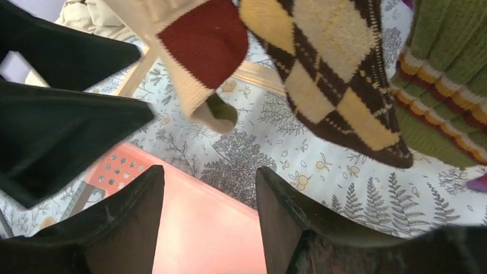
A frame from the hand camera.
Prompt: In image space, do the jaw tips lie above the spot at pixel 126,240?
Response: yes

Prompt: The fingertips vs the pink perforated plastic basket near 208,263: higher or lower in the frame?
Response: higher

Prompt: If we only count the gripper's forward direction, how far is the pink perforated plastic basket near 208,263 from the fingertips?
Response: 3.3cm

